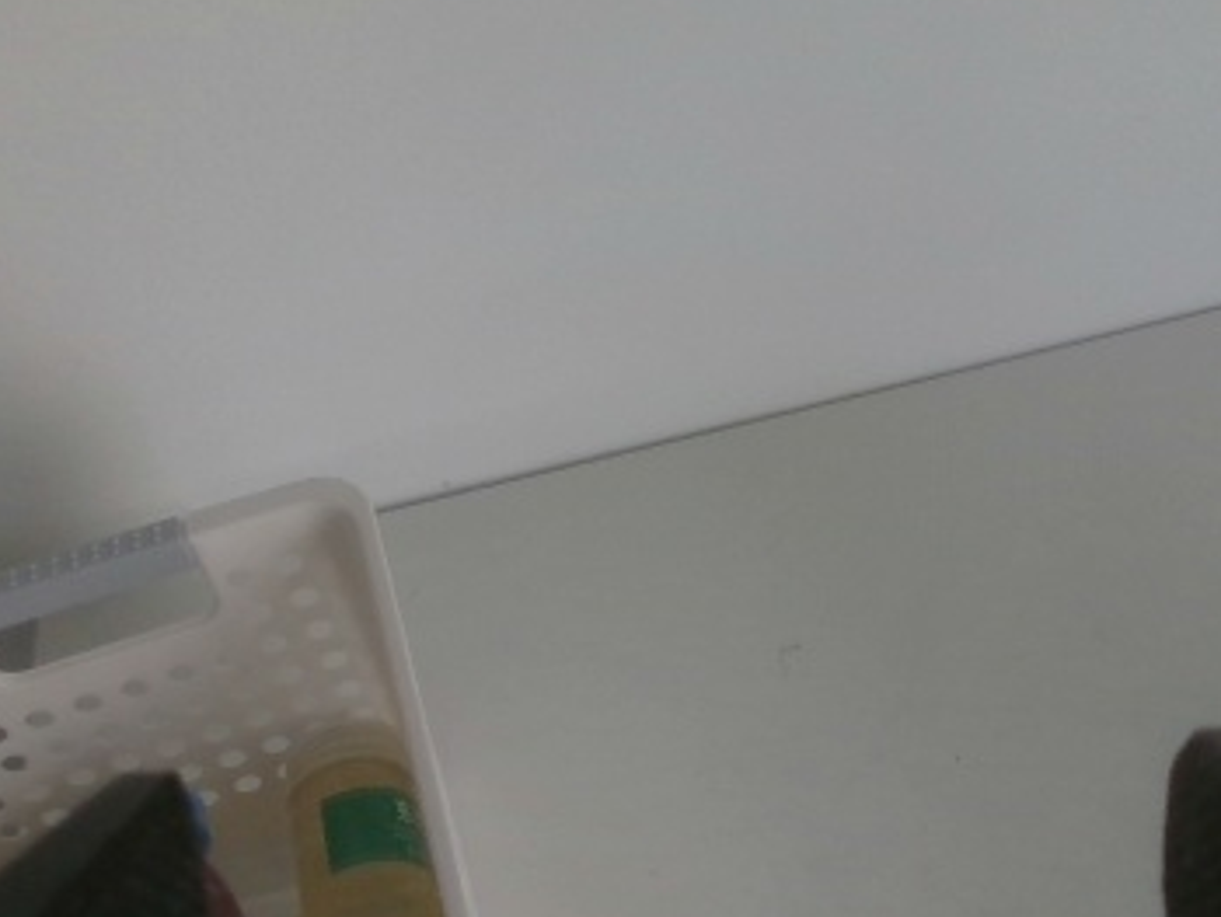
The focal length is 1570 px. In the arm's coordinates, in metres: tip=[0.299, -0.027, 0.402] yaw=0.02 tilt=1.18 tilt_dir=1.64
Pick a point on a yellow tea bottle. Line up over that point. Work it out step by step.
Yellow tea bottle: pixel (371, 915)
Going straight down, the gripper lands: below the image
Gap right in the image ≈ -0.132 m
Gap up in the image ≈ 0.181 m
Image right, in the arm's axes = (cos(yaw), sin(yaw)) = (cos(0.02), sin(0.02)) = (1.000, 0.020)
Image up, in the arm's axes = (-sin(yaw), cos(yaw)) = (-0.020, 1.000)
Move = gap right × image right + gap up × image up = -0.132 × (1.000, 0.020) + 0.181 × (-0.020, 1.000) = (-0.136, 0.178) m
Target = tip + move = (0.299, -0.027) + (-0.136, 0.178) = (0.163, 0.151) m
Distance to move = √((-0.136)² + 0.178²) = 0.224 m
Already lined up (within 0.02 m)? 0.224 ≥ 0.02, so no
